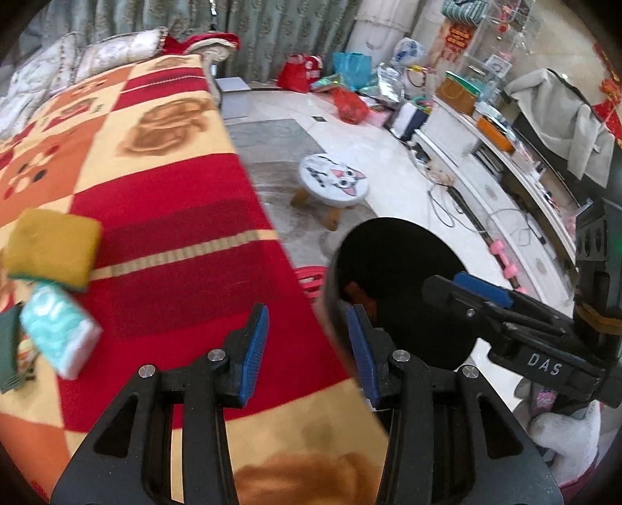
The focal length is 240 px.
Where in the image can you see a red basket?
[311, 280]

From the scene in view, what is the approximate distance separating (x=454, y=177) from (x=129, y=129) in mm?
1629

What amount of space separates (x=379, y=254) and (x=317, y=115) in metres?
1.488

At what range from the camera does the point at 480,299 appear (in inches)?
4.52

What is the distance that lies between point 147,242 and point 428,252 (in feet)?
1.123

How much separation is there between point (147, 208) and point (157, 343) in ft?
0.451

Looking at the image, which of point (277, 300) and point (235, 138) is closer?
point (277, 300)

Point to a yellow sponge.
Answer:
(51,253)

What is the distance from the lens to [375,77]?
147.8 cm

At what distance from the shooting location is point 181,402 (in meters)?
0.066

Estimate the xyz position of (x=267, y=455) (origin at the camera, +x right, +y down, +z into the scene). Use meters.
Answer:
(-0.028, 0.136, 0.118)

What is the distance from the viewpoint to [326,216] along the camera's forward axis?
89.3 centimetres

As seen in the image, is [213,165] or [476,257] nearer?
[213,165]

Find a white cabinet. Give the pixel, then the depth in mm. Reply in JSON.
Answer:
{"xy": [486, 187], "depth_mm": 1117}

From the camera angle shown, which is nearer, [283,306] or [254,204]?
[283,306]

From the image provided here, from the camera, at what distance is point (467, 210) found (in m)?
1.250

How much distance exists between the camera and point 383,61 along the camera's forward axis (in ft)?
4.933

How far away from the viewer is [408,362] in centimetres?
7.4

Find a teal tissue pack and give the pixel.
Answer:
(58, 334)

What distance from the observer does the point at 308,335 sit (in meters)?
0.176

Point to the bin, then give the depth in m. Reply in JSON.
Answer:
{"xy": [400, 272], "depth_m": 0.356}

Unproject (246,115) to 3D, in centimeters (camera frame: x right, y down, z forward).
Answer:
(-37.5, -84.8, 126.0)
